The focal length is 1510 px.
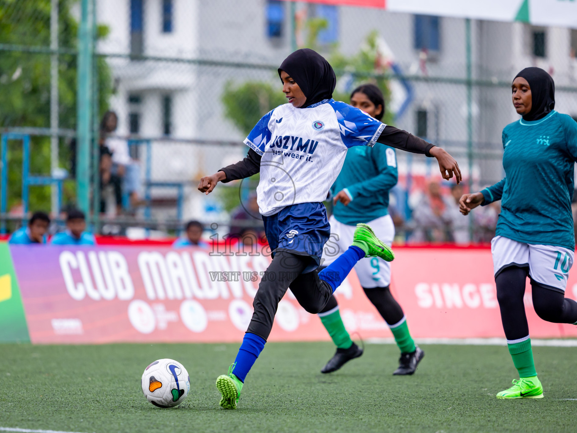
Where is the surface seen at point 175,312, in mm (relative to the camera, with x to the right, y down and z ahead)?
(-1329, 1128, 17660)

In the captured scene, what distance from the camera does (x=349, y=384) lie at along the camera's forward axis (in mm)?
10692

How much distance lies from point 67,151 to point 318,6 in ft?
67.4

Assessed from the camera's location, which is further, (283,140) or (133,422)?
(283,140)

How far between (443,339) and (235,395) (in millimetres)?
10777

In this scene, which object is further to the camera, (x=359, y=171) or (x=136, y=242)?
(x=136, y=242)

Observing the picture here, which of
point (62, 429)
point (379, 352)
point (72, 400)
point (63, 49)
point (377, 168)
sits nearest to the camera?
point (62, 429)

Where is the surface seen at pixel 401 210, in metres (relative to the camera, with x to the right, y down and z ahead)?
(1.96, -0.11, 26.13)

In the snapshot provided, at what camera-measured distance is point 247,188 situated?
84.4 ft

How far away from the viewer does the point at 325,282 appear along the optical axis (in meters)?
9.13

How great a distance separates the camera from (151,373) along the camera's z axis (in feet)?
27.3

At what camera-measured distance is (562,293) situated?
9352 millimetres

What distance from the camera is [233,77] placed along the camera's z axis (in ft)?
79.7

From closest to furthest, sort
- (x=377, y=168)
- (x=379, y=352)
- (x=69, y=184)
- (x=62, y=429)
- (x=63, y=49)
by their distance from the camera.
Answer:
1. (x=62, y=429)
2. (x=377, y=168)
3. (x=379, y=352)
4. (x=63, y=49)
5. (x=69, y=184)

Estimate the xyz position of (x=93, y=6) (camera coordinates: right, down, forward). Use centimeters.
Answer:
(-252, -271, 1948)

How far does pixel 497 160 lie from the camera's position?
2597 cm

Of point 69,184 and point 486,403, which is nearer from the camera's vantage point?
point 486,403

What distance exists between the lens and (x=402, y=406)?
8.56 metres

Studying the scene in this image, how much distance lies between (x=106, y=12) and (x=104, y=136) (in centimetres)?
2775

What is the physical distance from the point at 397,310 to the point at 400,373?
1.82ft

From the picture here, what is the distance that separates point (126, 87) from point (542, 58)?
1178cm

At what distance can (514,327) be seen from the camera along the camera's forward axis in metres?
9.44

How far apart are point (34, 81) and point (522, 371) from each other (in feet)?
55.6
